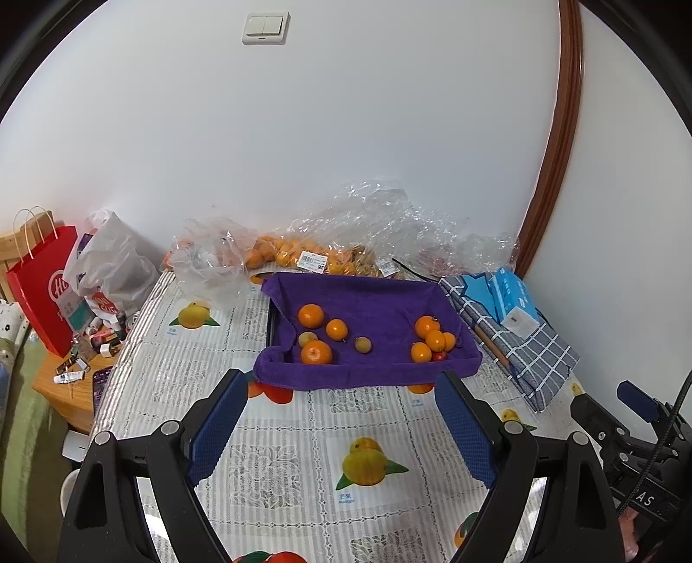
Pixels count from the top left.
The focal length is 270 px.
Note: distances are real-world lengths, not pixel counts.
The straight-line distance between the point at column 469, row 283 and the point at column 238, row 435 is 51.4 cm.
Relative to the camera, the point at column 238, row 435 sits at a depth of 26.4 cm.
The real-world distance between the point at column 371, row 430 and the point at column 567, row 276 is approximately 68.6 cm.
